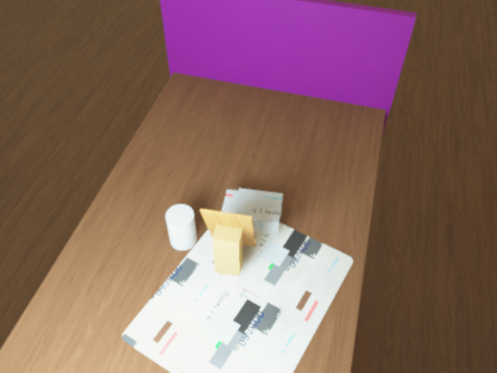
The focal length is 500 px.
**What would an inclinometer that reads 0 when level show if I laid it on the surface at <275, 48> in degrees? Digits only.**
90

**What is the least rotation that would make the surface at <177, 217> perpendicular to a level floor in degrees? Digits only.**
90

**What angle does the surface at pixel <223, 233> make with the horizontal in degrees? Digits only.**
1

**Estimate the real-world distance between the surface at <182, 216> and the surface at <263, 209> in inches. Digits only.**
7

